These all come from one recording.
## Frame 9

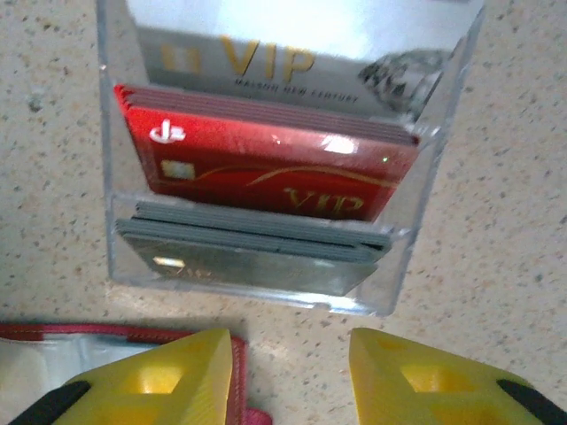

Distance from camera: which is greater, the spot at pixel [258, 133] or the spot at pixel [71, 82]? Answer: spot at pixel [71, 82]
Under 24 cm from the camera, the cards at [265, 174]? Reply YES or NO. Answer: YES
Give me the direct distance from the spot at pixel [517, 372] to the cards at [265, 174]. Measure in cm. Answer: 17.8
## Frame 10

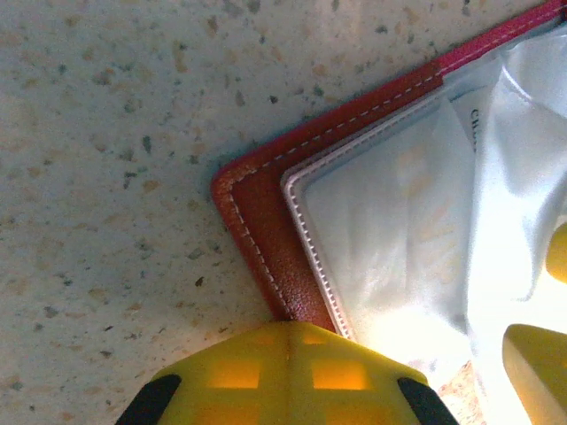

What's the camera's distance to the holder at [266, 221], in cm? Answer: 7.4
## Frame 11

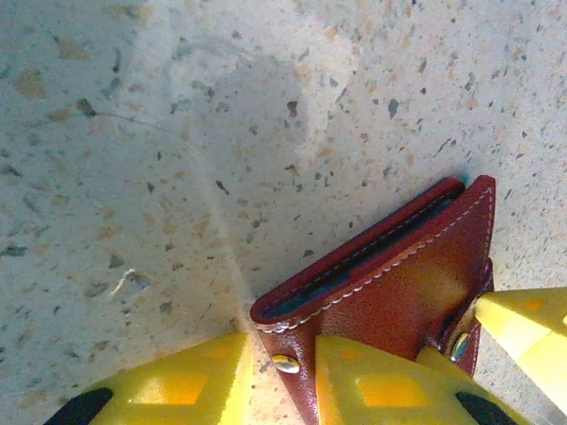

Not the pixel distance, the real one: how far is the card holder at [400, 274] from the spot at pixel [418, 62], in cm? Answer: 5.2
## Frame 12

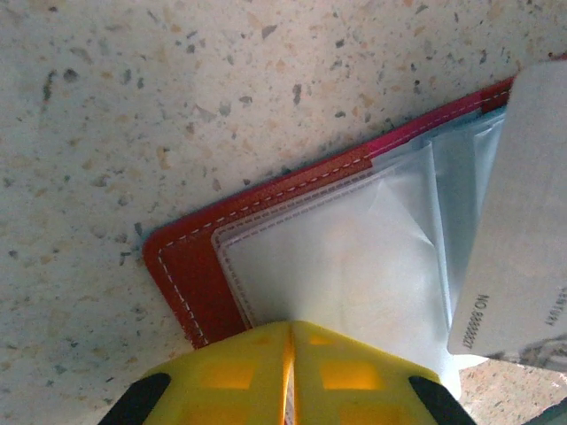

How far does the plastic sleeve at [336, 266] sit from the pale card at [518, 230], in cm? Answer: 4.2
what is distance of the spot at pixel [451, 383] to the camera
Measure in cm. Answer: 13.6
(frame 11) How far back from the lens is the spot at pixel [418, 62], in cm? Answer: 8.5
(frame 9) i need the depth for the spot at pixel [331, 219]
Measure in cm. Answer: 13.2
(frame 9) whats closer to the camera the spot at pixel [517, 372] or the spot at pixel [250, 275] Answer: spot at pixel [250, 275]
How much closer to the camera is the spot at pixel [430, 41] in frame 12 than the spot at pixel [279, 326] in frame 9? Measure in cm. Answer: 8.8
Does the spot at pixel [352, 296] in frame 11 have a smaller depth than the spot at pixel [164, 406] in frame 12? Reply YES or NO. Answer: NO
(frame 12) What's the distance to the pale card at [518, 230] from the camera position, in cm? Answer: 7.4
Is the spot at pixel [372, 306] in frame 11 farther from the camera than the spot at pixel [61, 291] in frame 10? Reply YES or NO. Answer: YES
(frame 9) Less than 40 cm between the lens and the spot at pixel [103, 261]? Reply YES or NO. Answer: YES
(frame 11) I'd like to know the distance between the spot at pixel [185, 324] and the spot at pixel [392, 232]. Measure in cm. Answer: 5.8
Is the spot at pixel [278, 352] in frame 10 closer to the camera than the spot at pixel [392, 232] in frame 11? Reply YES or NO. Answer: YES
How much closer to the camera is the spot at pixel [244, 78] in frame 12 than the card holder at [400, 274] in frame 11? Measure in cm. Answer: 2.3
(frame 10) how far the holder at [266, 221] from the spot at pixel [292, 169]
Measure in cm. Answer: 1.3
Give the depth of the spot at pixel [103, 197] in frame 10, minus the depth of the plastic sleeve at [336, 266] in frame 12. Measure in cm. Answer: -3.0
